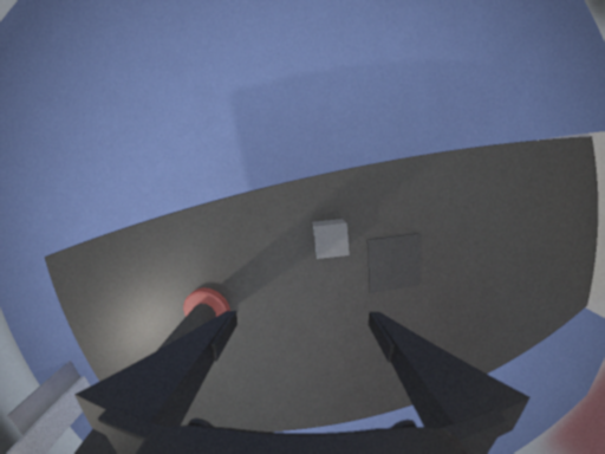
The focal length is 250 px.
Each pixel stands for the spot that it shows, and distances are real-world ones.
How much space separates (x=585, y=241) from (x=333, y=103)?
125.0 cm

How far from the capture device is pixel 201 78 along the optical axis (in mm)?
1177

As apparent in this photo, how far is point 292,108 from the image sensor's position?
1.21m

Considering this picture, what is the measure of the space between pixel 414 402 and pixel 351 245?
36.4 cm

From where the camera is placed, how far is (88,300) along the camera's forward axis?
450mm

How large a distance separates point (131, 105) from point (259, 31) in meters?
0.89

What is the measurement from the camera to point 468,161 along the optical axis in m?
0.39

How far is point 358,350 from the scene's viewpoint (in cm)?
45.4

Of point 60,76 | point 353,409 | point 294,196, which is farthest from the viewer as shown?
point 60,76

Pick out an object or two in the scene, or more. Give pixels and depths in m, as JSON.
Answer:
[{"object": "cube", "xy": [331, 238], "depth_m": 0.369}]

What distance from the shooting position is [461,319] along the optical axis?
0.45 m

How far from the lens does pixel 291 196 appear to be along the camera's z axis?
0.41m

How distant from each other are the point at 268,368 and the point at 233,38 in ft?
5.12

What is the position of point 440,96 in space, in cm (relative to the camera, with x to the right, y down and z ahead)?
(79.4, -75.3, 117.7)

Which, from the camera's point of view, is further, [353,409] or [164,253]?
[353,409]

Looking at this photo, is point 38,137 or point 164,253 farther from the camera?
point 38,137

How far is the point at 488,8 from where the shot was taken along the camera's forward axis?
1028 millimetres

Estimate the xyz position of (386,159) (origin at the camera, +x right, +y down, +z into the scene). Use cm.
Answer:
(44.2, -35.5, 124.3)
